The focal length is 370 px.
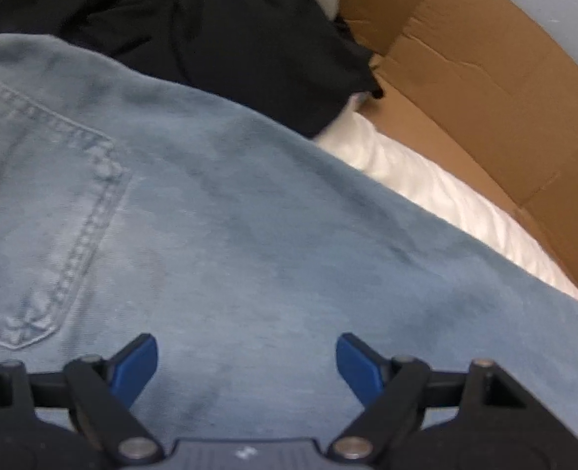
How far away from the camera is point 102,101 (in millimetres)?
197

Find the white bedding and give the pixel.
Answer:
(423, 173)

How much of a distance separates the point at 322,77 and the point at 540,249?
38.7 centimetres

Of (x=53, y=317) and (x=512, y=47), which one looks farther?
(x=512, y=47)

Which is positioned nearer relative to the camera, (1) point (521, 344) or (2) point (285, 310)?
(2) point (285, 310)

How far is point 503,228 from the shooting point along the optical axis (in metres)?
0.39

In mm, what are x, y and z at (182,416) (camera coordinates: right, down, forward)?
(-53, 93, 166)

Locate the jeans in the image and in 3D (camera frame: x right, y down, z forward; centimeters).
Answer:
(250,222), at (-2.3, -0.7, 22.3)

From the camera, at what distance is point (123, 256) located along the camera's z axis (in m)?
0.18

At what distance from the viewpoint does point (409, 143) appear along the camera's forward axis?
1.419 feet

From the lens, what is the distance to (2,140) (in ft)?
0.54

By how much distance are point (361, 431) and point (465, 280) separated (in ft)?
0.90

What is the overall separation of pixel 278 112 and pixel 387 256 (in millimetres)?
130

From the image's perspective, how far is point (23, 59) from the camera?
0.17 m

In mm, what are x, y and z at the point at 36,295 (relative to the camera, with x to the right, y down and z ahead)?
(-128, 31, 155)

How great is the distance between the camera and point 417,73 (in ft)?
1.50

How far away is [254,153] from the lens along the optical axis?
0.23 meters

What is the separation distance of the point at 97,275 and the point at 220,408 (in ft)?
0.32

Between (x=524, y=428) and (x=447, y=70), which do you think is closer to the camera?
(x=524, y=428)
